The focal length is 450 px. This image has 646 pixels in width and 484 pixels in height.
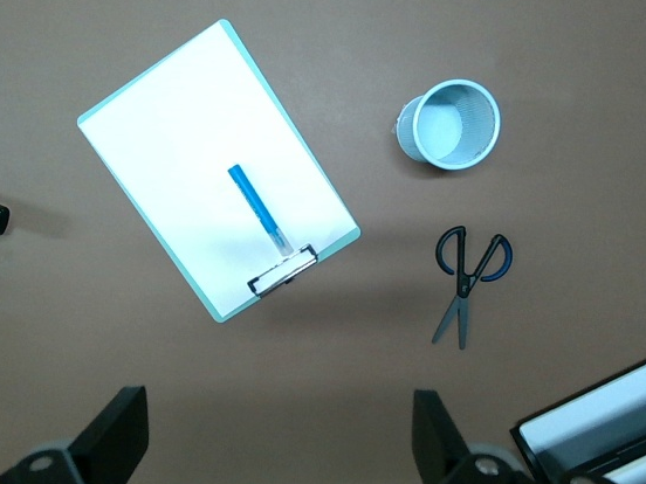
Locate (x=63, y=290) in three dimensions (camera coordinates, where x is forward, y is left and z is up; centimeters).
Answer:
(57.7, 33.6, -6.3)

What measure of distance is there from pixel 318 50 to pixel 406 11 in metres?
0.114

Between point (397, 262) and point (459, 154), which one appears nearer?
point (459, 154)

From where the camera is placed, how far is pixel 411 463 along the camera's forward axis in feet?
2.065

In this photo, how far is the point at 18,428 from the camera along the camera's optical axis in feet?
1.995

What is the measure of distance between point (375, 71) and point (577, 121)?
0.846 feet

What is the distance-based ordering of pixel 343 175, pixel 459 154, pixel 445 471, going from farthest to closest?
1. pixel 343 175
2. pixel 459 154
3. pixel 445 471

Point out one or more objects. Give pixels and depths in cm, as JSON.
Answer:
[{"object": "white clipboard", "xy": [218, 165], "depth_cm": 55.5}, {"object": "blue marker", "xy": [256, 207], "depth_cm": 55.1}]

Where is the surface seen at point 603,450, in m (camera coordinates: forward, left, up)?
(0.606, -0.372, -0.277)

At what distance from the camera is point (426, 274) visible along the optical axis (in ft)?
1.924

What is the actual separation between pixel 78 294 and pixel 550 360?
62.8 cm

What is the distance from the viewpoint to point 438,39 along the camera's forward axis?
539mm

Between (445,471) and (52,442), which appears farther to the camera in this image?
(52,442)

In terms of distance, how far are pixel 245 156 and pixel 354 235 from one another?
0.550 ft

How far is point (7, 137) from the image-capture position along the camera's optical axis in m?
0.544

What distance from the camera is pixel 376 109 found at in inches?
21.68

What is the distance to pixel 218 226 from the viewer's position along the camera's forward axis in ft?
1.863

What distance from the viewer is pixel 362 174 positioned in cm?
56.3
